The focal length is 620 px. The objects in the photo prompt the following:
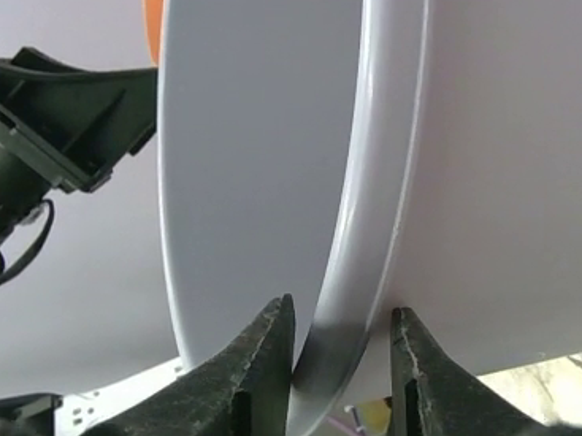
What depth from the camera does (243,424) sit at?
8.8 cm

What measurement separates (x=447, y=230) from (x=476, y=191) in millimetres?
11

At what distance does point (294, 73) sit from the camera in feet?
1.031

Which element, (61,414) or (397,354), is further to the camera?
(61,414)

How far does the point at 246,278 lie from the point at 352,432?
18.97 inches

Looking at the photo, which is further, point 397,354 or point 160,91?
point 160,91

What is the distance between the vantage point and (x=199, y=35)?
1.015ft

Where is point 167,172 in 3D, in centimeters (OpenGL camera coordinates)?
(-5.9, 2.2, -31.4)

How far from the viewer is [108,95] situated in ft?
1.186

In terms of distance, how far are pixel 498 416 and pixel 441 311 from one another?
2.94 inches

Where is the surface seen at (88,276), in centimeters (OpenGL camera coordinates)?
(-26.0, -7.7, -84.2)

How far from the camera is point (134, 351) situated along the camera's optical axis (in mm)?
907

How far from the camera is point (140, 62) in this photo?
75.6 cm

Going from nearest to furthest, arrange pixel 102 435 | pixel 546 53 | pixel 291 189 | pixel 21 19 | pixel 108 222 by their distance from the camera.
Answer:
pixel 102 435 → pixel 546 53 → pixel 291 189 → pixel 21 19 → pixel 108 222

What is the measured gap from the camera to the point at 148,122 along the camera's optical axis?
36.8cm

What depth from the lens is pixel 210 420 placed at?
0.079m

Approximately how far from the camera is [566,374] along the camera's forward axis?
411 millimetres

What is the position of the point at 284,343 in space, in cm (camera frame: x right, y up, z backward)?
(-0.1, -2.6, -12.9)

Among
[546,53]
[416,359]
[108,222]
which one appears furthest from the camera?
[108,222]

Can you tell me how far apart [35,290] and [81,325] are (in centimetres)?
7.8

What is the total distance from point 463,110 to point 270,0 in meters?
0.197
